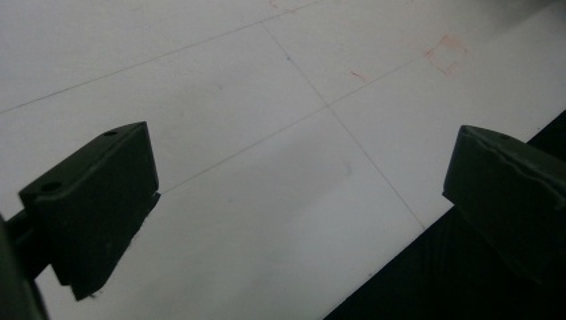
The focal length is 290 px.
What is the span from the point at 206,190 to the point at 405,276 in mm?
129

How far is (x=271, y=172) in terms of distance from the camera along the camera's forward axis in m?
0.184

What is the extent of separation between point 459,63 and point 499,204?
0.781 ft

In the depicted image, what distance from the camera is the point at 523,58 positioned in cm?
27.7

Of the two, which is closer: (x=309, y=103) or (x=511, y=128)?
(x=309, y=103)

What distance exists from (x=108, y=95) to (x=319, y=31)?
0.168 meters

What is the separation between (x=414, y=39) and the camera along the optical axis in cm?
26.0

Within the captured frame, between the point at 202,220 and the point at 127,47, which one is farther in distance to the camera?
the point at 127,47

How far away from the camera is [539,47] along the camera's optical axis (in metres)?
0.287

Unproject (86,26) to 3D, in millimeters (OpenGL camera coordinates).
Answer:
(-140, 96, -205)

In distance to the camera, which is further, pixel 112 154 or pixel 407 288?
pixel 407 288

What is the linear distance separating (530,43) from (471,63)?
85 mm

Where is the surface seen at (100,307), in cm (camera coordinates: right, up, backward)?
(-8.7, -7.1, -13.8)

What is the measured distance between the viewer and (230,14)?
233mm

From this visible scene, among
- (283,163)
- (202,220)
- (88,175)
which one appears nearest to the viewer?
(88,175)

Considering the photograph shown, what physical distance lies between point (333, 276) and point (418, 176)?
9.5cm

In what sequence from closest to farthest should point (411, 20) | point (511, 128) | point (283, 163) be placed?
point (283, 163) < point (511, 128) < point (411, 20)

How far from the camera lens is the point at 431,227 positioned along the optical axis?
188 millimetres

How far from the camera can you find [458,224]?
19.1 centimetres

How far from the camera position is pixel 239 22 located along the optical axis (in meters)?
0.231

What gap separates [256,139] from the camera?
191mm

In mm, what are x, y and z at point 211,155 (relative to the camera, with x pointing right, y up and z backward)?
(-44, 3, -181)

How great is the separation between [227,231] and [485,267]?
0.163 meters
